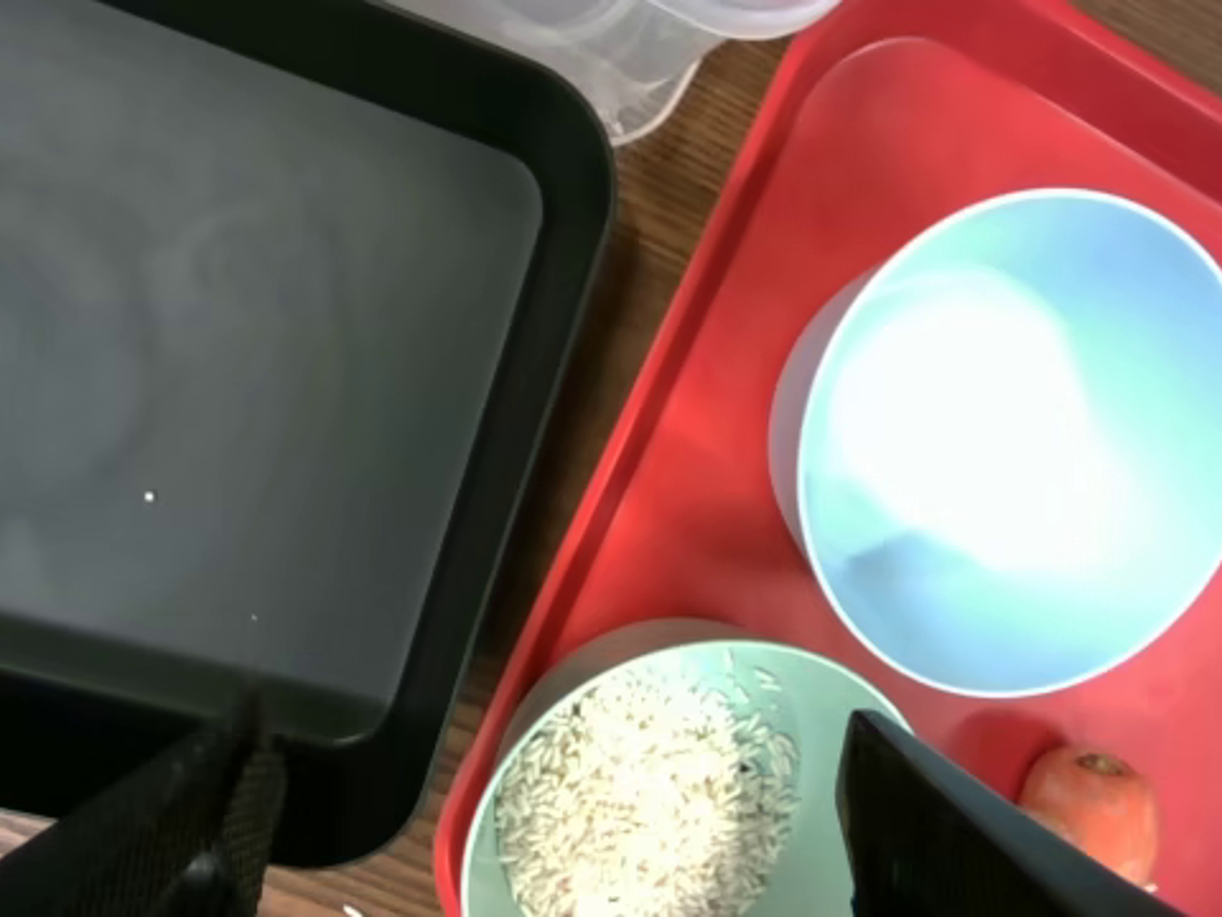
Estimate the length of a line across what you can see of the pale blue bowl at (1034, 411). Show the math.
Actual size ≈ 11.9 cm
Edge pixels: (912, 676), (1146, 209)
Apparent size = sqrt((1146 - 912)^2 + (676 - 209)^2) = 522 px
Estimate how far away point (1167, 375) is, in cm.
21.2
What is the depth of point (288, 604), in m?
0.22
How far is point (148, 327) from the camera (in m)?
0.21
